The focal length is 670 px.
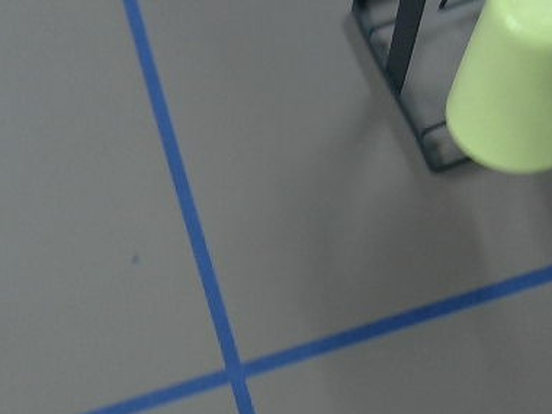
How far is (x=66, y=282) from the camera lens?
45.7 centimetres

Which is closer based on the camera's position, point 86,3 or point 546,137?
point 546,137

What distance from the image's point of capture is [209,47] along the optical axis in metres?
0.486

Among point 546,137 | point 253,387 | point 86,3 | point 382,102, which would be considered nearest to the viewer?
point 546,137

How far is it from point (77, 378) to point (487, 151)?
295mm

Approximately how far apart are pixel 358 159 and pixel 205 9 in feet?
0.505

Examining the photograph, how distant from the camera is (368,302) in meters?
0.442

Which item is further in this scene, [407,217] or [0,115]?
[0,115]

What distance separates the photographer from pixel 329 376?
0.433 metres

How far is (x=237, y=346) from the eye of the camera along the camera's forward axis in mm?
441

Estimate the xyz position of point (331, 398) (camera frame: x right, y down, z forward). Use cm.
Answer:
(3.6, 12.4, 43.0)

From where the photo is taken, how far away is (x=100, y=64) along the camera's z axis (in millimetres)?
489

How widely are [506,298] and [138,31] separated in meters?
0.314

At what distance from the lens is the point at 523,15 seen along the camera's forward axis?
0.980ft

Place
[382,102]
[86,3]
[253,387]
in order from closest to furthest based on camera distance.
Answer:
[253,387] < [382,102] < [86,3]

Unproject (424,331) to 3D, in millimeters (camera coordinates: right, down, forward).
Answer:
(97, 82, 435)

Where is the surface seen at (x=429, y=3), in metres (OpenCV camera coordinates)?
(0.106, -0.141, 0.481)

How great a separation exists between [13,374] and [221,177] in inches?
7.58

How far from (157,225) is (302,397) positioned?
5.96 inches

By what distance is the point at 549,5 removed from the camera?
299 millimetres

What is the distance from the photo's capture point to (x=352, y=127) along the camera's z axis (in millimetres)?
466

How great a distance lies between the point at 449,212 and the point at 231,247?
0.148 meters

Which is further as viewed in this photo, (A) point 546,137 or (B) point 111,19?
(B) point 111,19
